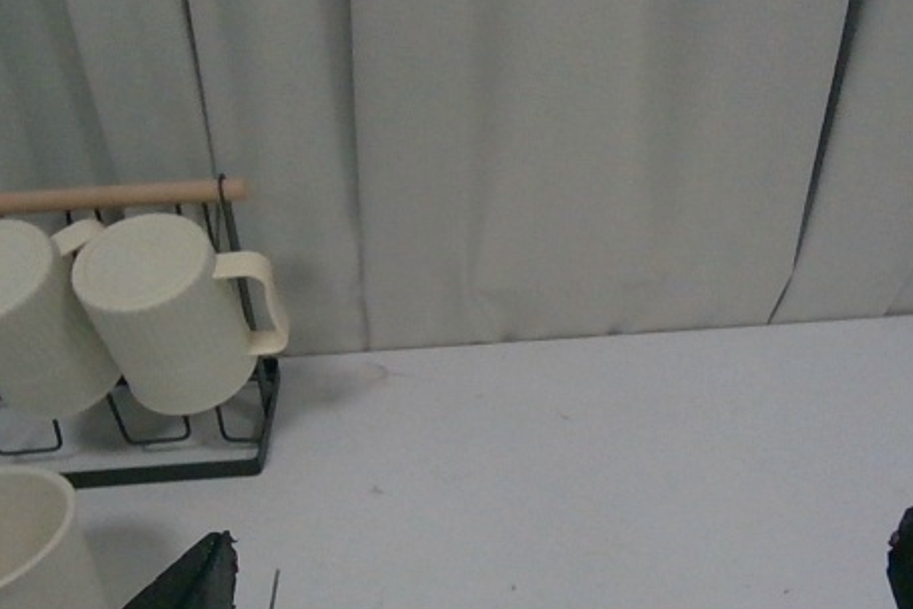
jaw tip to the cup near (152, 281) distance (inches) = 15
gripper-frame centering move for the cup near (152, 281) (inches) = 7 left; 4 down
